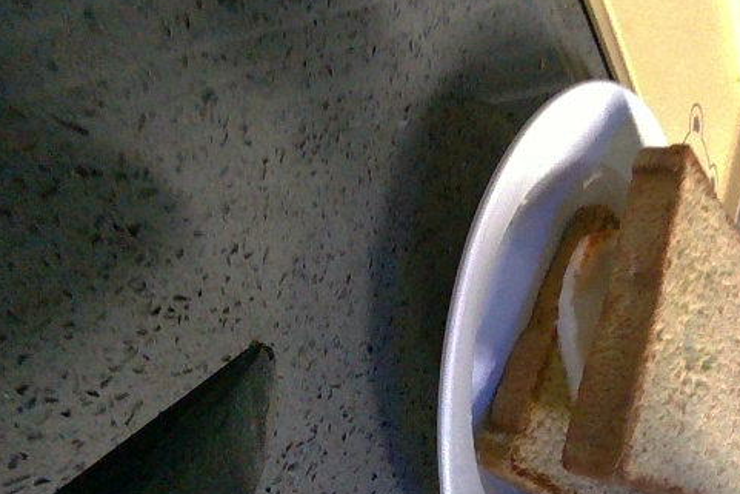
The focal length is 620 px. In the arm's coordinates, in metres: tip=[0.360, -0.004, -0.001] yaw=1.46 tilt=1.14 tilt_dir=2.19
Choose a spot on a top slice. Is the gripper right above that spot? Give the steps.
Top slice: at (683, 339)
Going straight down, the gripper lands at: (237, 348)
Error right in the image ≈ 0.121 m
Error up in the image ≈ 0.002 m
Image right, in the arm's axes = (cos(yaw), sin(yaw)) = (cos(1.46), sin(1.46)) = (0.111, 0.994)
Image up, in the arm's axes = (-sin(yaw), cos(yaw)) = (-0.994, 0.111)
Move = error right × image right + error up × image up = 0.121 × (0.111, 0.994) + 0.002 × (-0.994, 0.111) = (0.011, 0.120) m
Goal = tip + move = (0.360, -0.004) + (0.011, 0.120) = (0.371, 0.116) m
Distance to move = √(0.011² + 0.120²) = 0.121 m
Lined up (within 0.02 m)? 0.121 ≥ 0.02, so no
